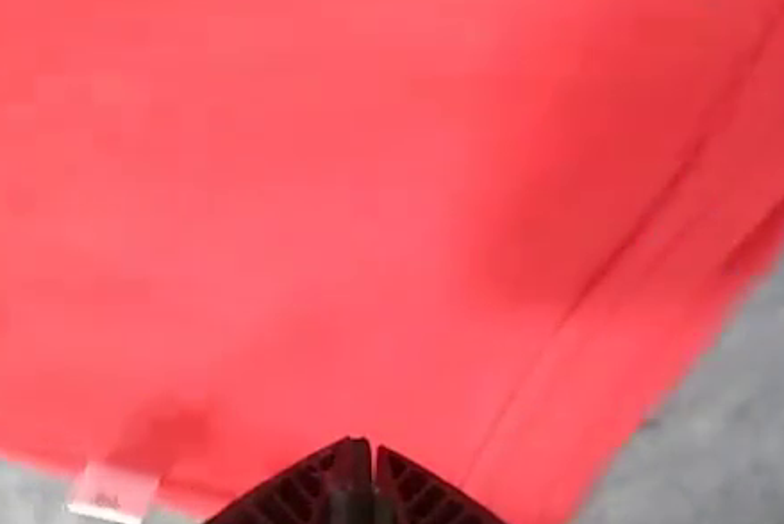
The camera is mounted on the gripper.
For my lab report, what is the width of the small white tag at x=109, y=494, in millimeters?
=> Maybe 18 millimeters.
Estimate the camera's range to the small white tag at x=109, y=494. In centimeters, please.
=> Roughly 19.4 centimeters.
